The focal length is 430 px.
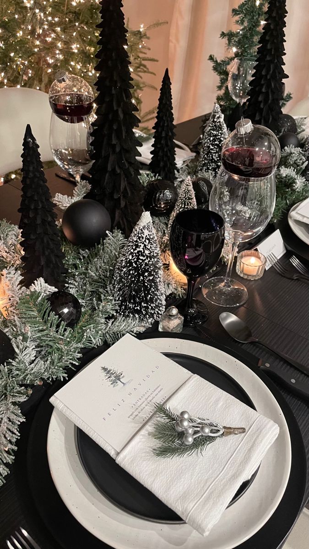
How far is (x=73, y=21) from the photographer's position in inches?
83.1

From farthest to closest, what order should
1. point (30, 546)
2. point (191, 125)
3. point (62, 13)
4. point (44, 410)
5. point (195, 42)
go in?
point (195, 42) > point (62, 13) > point (191, 125) > point (44, 410) > point (30, 546)

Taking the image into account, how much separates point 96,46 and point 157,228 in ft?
5.81

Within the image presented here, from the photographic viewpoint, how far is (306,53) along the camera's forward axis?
7.89 feet

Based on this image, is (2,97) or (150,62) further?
(150,62)

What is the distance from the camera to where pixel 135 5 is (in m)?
2.78

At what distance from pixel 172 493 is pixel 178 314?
0.28m

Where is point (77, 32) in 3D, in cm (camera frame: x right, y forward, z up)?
(-38, 211, 120)

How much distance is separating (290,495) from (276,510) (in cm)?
2

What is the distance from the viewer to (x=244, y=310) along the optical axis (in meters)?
0.72

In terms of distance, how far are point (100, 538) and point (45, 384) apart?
0.23 metres

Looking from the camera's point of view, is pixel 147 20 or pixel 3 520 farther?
pixel 147 20

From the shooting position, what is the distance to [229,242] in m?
0.77

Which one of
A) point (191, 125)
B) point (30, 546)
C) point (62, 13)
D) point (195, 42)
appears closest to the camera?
point (30, 546)

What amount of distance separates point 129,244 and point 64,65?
6.18 feet

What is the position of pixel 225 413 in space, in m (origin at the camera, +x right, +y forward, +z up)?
(0.08, 0.48, -0.16)

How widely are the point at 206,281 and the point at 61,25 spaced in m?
1.90

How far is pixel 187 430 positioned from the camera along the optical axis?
45 centimetres

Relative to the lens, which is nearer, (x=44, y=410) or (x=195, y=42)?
(x=44, y=410)

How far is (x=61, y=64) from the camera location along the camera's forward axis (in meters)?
2.18

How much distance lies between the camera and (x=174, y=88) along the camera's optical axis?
2928 millimetres

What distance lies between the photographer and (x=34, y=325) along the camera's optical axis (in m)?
0.57

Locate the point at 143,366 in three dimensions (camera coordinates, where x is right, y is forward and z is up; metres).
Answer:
(-0.01, 0.54, -0.12)
